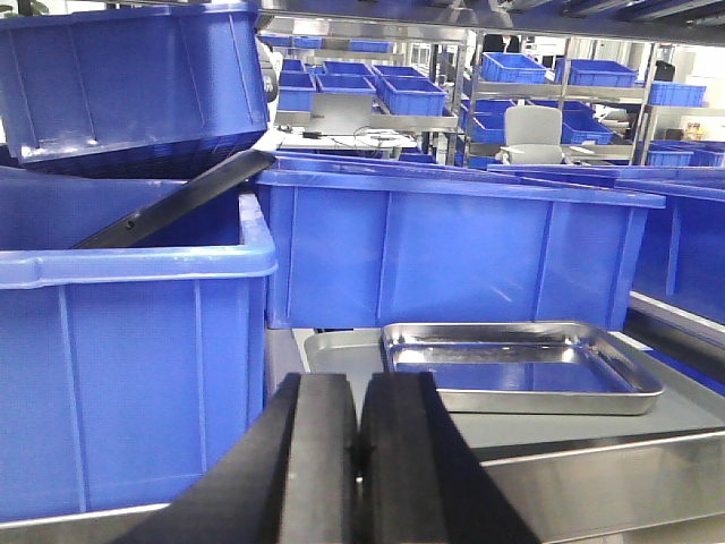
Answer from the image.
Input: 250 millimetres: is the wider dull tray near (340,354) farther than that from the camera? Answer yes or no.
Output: yes
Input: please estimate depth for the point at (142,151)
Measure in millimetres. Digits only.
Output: 719
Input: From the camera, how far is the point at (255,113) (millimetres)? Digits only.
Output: 760
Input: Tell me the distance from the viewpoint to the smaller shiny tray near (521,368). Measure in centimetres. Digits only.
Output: 55.5
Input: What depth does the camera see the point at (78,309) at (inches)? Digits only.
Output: 12.3
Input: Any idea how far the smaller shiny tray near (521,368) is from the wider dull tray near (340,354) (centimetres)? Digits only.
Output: 18.1
